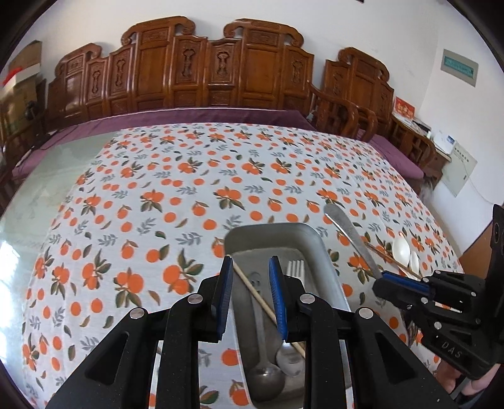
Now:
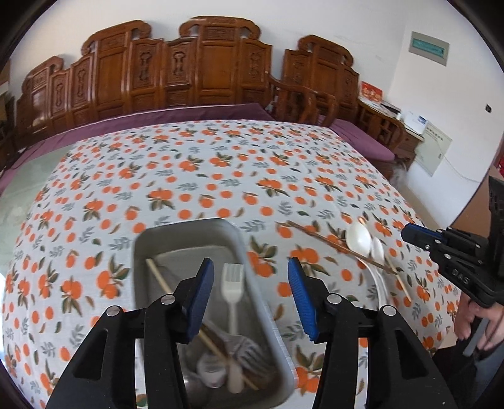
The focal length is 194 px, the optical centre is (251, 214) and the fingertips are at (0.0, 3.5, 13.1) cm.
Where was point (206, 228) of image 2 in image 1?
[289, 231]
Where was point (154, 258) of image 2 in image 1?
[232, 256]
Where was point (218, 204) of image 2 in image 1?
[285, 209]
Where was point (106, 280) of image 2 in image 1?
[175, 275]
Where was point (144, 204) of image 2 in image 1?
[212, 202]
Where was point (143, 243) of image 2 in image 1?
[231, 240]
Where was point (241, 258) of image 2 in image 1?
[319, 261]
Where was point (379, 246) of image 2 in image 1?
[416, 258]
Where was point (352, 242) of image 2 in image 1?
[396, 253]
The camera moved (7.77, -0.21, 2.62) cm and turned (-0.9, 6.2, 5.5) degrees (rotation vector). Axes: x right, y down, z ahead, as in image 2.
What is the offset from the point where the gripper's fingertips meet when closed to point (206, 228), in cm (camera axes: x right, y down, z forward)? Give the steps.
Match in image 1: (289, 231)
Lens distortion: small
Corrected for the turn = (289, 231) rotated by (0.9, -6.2, -5.5) degrees = (269, 225)
Disparity in x = 269 - 206 = 63 px
Pixels from centre = 269 - 251 = 18 px
Depth = (focal length · move right - pixels from centre · move ahead) / disparity = (194 · 7.77 - 18 · 2.62) / 63 = (1507.38 - 47.16) / 63 = 1460.22 / 63 = 23.2 cm
Right of the camera ≈ -5.6 cm
Down from the camera ≈ 1.7 cm
From the fingertips = (right, down, depth) - fingertips = (-5.6, 1.7, 23.2) - (0.0, 3.5, 13.1) = (-5.6, -1.8, 10.1) cm
Is that point where the fingertips would close? no
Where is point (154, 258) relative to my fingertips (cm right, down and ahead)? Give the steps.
Match in image 1: (232, 256)
Lens distortion: too large to triangulate
Estimated depth ≈ 22.6 cm
Right of the camera ≈ -12.8 cm
Down from the camera ≈ 5.8 cm
From the fingertips = (right, down, depth) - fingertips = (-12.8, 5.8, 22.6) - (0.0, 3.5, 13.1) = (-12.8, 2.3, 9.5) cm
Is that point where the fingertips would close? no
